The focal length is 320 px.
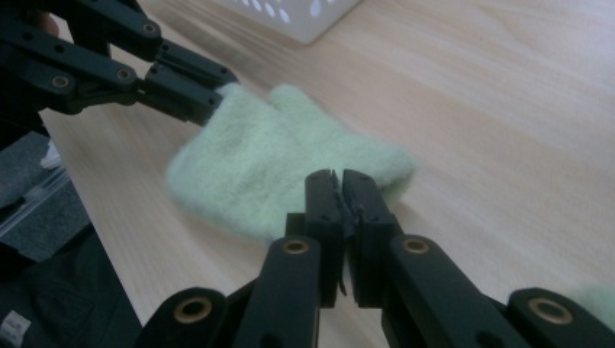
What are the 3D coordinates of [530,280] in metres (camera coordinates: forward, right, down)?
(0.119, 0.085, 0.041)

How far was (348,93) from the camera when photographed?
0.187 metres

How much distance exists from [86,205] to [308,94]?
157 mm

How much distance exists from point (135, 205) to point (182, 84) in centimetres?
8.4

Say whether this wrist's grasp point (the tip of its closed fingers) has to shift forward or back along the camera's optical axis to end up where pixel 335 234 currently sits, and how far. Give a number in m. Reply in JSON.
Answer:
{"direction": "back", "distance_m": 0.036}

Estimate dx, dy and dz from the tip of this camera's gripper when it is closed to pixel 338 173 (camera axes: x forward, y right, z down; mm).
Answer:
(20, 5, -7)

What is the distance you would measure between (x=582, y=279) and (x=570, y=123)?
2.80 inches

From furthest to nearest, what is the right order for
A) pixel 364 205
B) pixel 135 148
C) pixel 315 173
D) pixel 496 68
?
pixel 135 148, pixel 496 68, pixel 315 173, pixel 364 205

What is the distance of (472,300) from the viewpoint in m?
0.053

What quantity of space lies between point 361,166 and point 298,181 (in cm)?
2.8

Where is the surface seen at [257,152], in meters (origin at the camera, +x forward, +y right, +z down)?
(0.134, -0.021, -0.009)

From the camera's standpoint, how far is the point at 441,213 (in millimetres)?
140

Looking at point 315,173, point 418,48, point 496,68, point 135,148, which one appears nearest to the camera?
point 315,173

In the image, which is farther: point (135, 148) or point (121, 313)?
point (121, 313)

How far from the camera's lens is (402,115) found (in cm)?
17.0

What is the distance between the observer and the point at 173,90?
0.483 ft

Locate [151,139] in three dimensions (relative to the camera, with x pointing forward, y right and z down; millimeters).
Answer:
(212, -105, -23)

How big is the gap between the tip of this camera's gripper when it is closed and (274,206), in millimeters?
26

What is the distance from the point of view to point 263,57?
22.3cm

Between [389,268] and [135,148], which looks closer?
[389,268]

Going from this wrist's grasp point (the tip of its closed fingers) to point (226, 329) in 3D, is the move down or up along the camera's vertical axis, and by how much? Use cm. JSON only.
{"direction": "down", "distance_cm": 2.0}

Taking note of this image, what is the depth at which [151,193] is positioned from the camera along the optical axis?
18.9 cm

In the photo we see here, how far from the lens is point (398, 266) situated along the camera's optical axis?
65 mm

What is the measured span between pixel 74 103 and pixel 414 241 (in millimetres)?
140

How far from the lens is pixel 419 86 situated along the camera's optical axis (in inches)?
6.94

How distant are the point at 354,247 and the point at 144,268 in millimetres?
134
